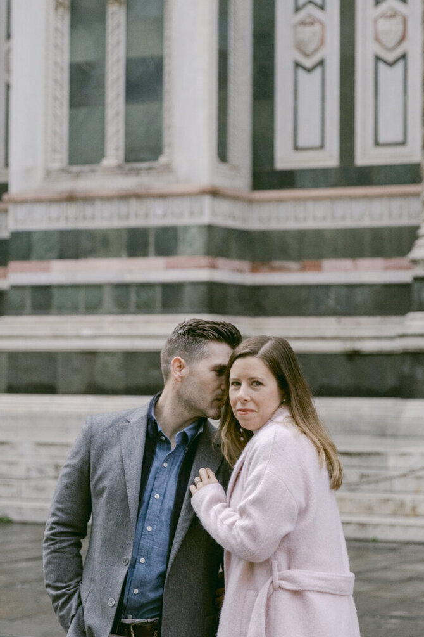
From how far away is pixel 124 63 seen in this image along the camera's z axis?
1539cm

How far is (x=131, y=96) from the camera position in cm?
1532

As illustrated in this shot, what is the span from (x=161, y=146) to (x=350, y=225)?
77.8 inches

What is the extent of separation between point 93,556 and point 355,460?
9611mm

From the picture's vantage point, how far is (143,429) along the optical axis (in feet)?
13.7

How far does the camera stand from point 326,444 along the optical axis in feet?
12.9

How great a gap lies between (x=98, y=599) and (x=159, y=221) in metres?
11.0

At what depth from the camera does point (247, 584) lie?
3.89m

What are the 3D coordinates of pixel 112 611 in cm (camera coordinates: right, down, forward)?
(-25, 75, 405)

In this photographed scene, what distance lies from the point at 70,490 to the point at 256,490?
640mm

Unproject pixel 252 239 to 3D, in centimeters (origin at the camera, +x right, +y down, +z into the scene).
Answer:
(40, -78, 1551)

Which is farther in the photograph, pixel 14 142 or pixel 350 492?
pixel 14 142

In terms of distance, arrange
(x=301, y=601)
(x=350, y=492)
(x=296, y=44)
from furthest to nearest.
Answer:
(x=296, y=44) → (x=350, y=492) → (x=301, y=601)

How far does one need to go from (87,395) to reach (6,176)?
289 centimetres

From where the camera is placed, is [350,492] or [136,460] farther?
[350,492]

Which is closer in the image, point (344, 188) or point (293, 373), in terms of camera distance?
point (293, 373)

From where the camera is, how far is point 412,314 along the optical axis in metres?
14.0

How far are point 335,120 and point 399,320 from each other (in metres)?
2.07

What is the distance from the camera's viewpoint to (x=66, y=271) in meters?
15.4

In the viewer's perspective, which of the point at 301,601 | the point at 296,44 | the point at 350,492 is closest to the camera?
the point at 301,601

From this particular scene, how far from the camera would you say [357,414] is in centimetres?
1469

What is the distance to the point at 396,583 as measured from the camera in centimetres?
1026

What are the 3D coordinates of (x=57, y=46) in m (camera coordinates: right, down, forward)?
(-1.55, -2.73, 15.73)
